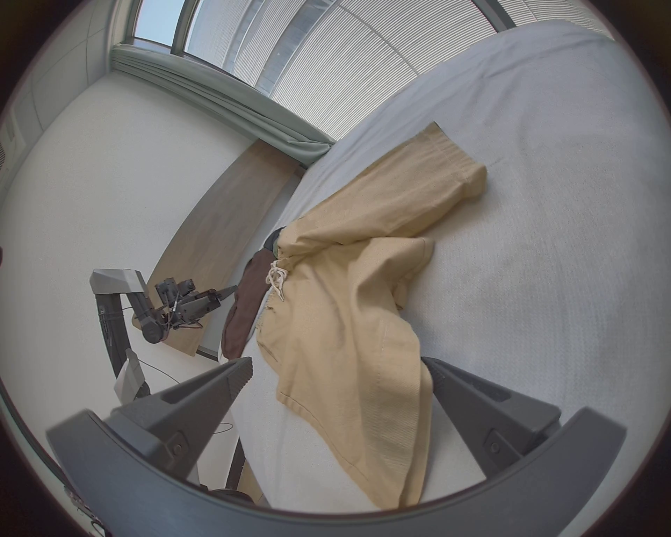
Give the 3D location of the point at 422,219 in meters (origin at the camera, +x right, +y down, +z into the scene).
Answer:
(0.082, -0.046, 0.156)

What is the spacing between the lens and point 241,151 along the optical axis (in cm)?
109.3

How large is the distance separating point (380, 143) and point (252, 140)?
123.9cm

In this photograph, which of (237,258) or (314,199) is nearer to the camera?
(314,199)

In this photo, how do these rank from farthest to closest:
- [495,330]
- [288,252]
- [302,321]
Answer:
[288,252], [302,321], [495,330]

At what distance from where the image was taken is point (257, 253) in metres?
0.649

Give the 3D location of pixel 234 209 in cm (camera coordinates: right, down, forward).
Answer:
(-61.3, -36.9, 99.7)

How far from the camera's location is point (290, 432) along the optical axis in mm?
169

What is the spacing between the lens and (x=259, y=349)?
1.120 ft

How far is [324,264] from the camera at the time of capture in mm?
291

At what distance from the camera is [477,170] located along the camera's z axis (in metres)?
0.117

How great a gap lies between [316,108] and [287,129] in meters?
0.240

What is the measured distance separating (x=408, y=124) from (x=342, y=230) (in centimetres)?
35.1

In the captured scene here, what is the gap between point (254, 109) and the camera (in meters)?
0.899

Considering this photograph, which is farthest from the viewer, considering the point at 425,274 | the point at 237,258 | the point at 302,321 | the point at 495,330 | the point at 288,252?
the point at 237,258

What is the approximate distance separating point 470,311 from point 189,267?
112.1 centimetres

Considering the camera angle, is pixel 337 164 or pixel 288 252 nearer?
pixel 288 252

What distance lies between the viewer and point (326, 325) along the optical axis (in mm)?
204

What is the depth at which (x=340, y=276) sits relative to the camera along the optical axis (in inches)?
9.46

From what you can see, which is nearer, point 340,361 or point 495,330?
point 495,330

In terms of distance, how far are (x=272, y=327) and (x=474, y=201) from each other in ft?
1.225

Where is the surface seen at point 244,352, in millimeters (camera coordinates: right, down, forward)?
(-247, 228, 437)

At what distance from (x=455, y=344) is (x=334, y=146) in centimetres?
125.5
